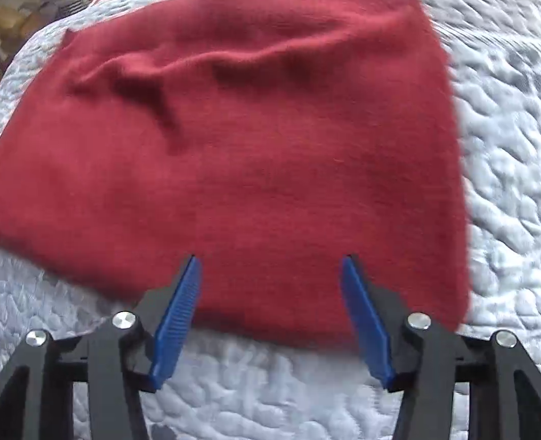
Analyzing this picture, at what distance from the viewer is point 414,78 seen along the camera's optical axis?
207mm

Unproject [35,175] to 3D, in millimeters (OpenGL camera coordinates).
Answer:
(-267, 42, -280)

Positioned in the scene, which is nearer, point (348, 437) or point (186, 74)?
point (348, 437)

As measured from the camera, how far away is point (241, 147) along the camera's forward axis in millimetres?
233

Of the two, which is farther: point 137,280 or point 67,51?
point 67,51

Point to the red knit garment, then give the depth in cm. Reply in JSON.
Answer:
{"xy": [249, 136], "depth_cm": 23.4}

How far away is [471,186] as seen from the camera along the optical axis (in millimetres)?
191

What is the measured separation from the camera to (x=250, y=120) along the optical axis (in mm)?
236

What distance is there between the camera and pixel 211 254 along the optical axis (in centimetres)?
21.8

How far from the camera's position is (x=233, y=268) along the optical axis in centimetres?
21.3

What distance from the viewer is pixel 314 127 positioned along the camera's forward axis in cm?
22.1

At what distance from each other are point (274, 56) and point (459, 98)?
160mm

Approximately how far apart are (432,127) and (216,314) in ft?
0.668

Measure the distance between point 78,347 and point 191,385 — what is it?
153mm

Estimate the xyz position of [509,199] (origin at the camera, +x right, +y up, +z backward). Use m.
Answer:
(0.173, 0.010, -0.178)

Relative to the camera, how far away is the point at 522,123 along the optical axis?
0.584ft
